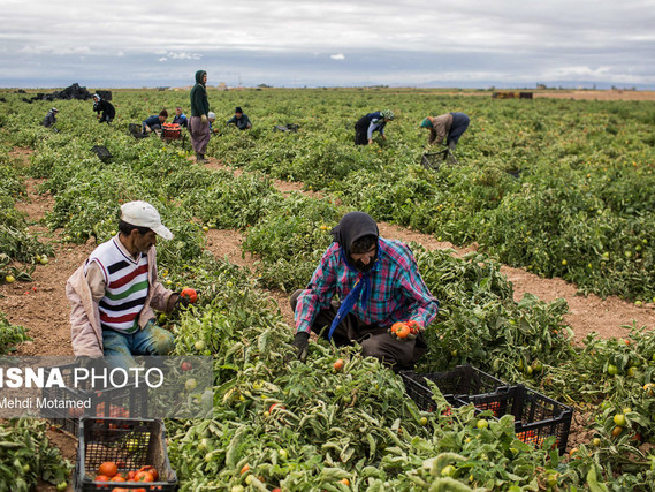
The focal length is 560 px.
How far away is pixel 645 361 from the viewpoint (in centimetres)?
380

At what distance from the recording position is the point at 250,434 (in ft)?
9.21

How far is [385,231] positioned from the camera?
26.8ft

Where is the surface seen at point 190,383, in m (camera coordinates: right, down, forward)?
(-0.83, 0.83, 3.37)

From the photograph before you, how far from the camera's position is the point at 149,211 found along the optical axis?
11.8ft

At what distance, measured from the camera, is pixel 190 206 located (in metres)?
8.65

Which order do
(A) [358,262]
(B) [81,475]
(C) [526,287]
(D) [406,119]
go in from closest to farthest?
(B) [81,475], (A) [358,262], (C) [526,287], (D) [406,119]

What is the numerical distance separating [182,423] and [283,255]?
10.8ft

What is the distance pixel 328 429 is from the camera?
2.91 metres

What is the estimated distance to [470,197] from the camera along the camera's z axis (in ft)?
26.8

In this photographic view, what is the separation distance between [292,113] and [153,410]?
23.1 meters

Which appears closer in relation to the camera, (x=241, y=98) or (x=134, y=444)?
(x=134, y=444)

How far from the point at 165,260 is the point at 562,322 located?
4.01 metres

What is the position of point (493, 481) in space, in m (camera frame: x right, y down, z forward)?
(0.72, 1.02, 2.42)

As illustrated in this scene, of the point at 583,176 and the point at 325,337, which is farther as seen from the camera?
the point at 583,176

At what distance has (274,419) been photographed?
114 inches

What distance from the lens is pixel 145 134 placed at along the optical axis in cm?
1517

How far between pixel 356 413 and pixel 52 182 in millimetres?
8707

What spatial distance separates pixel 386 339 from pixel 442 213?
14.6 ft

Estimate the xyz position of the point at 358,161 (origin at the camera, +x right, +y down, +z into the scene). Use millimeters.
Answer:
(616, -1667, 11027)

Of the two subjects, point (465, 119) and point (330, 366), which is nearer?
point (330, 366)

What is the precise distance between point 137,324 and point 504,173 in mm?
6875

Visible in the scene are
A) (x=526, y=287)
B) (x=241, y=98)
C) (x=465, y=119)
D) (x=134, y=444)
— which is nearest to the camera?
(x=134, y=444)
